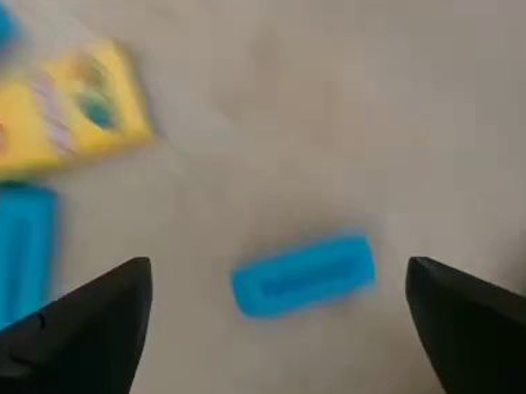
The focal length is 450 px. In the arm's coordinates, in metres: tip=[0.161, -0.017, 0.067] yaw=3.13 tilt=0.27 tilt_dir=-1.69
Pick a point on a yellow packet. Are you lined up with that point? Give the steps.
Yellow packet: pixel (19, 121)
Spot straight below the gripper: (256, 223)
Gap right in the picture ≈ -0.091 m
Gap up in the picture ≈ 0.041 m
Picture right, in the arm's axes = (cos(yaw), sin(yaw)) = (cos(3.13), sin(3.13)) = (-1.000, 0.012)
Picture up, in the arm's axes = (-sin(yaw), cos(yaw)) = (-0.012, -1.000)
Move = gap right * picture right + gap up * picture up = -0.091 * (-1.000, 0.012) + 0.041 * (-0.012, -1.000) = (0.091, -0.042) m
Goal = tip + move = (0.161, -0.017) + (0.091, -0.042) = (0.252, -0.059) m
Distance to move = sqrt(0.091^2 + (-0.042)^2) = 0.100 m
Lined up (within 0.02 m)? 0.100 >= 0.02, so no
